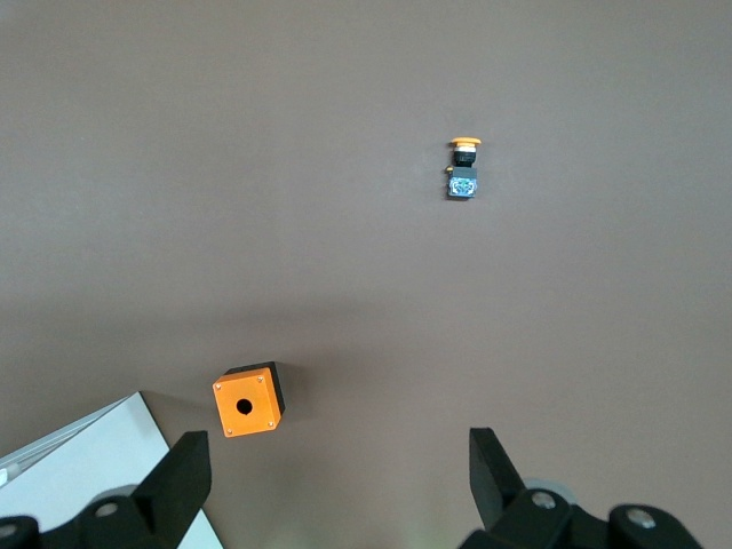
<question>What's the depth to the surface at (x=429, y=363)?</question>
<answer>About 0.647 m.</answer>
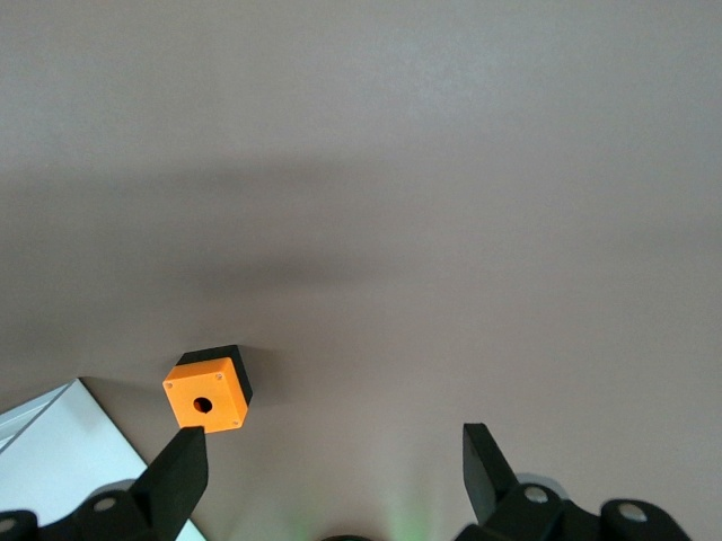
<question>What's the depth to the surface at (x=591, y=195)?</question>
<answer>About 0.485 m.</answer>
